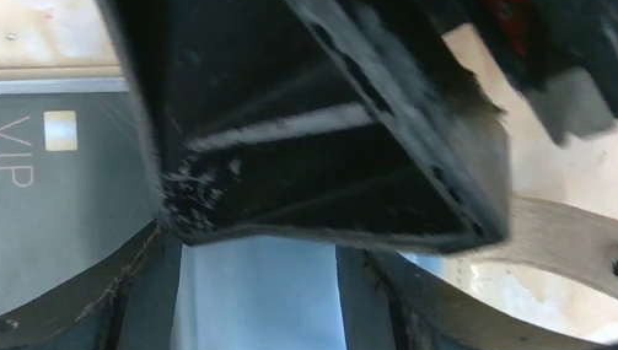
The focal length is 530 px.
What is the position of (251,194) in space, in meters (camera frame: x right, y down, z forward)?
(-0.011, 0.003, 0.095)

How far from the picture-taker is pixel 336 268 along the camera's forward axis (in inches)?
6.22

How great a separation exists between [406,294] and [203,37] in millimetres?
54

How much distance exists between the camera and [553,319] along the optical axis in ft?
0.578

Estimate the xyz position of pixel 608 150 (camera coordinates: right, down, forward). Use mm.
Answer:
(92, -8, 172)

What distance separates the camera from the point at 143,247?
0.112 meters

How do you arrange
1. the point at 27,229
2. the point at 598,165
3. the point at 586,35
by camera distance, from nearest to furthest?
the point at 586,35, the point at 27,229, the point at 598,165

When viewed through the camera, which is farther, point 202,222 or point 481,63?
point 481,63

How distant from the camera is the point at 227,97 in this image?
0.083 m

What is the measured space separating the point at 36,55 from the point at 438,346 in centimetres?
13.6

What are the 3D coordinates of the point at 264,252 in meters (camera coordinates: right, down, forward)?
(-0.013, 0.022, 0.155)

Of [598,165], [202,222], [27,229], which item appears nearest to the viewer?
[202,222]

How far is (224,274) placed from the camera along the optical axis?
0.153m

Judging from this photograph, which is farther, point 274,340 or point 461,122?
point 274,340

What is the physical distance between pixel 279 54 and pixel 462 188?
0.030 meters

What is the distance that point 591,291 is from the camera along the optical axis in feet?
0.579

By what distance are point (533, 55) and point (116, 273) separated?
7.7 centimetres

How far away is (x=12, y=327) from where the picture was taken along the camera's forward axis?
69 millimetres

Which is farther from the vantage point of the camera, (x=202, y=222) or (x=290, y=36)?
(x=202, y=222)

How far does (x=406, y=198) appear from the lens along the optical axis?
75mm

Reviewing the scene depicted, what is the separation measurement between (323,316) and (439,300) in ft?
0.242

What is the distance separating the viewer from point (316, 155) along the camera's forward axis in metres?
0.082

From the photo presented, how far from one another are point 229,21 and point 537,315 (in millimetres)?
147
